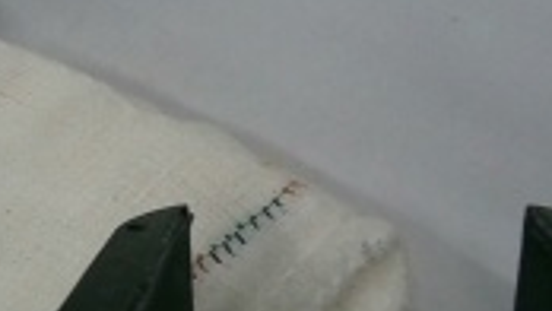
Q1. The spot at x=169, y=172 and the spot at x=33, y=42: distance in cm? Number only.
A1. 7.4

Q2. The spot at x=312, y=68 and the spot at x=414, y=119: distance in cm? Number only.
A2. 2.6

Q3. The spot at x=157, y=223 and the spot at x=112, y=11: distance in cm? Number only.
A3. 10.2

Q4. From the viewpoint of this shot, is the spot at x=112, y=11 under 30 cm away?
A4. Yes.

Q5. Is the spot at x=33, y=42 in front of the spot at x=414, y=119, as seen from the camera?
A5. No.

